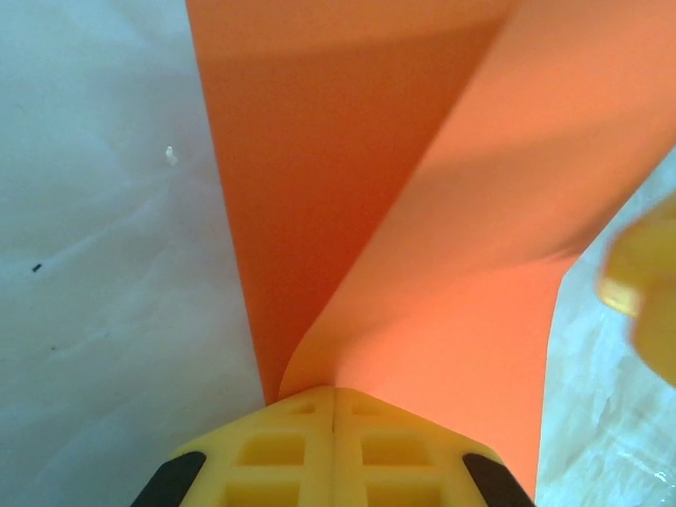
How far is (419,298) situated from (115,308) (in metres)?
0.066

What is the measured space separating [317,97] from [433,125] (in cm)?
3.0

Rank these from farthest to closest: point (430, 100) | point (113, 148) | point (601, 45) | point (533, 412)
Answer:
1. point (533, 412)
2. point (601, 45)
3. point (430, 100)
4. point (113, 148)

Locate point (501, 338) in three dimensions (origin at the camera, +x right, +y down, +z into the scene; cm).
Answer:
(5.0, 2.4, 12.1)

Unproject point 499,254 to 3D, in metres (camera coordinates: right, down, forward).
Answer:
(0.045, -0.001, 0.112)

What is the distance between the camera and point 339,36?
0.073 meters

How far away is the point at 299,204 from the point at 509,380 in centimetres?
9.4

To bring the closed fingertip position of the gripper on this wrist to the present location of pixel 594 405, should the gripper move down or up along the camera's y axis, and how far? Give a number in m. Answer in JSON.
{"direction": "down", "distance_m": 0.027}

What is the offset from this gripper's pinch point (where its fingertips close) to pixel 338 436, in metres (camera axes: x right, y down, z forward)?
(0.000, -0.004, -0.025)

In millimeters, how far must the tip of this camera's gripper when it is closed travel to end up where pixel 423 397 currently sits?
28

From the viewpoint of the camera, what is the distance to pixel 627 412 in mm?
192

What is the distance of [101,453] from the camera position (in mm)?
71

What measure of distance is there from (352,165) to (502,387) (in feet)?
0.290

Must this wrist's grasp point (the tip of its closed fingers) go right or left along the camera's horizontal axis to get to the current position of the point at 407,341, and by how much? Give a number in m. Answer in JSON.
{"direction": "right", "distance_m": 0.018}

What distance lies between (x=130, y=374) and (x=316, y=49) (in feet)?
0.209

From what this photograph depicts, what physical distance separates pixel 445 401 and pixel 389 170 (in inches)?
2.63

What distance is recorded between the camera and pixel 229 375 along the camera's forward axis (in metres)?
0.080

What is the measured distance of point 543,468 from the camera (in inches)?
6.29

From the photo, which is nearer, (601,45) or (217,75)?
(217,75)

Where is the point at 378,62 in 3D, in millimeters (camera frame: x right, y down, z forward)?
(9, -37, 79)

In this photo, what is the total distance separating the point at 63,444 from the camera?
0.220ft

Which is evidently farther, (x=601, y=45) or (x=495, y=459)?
(x=601, y=45)

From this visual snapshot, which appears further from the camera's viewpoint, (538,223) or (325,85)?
(538,223)

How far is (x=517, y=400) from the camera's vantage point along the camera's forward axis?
0.134 m

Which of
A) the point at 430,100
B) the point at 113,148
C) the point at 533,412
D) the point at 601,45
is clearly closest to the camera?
the point at 113,148

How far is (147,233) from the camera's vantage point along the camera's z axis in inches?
2.59

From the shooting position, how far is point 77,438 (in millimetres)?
68
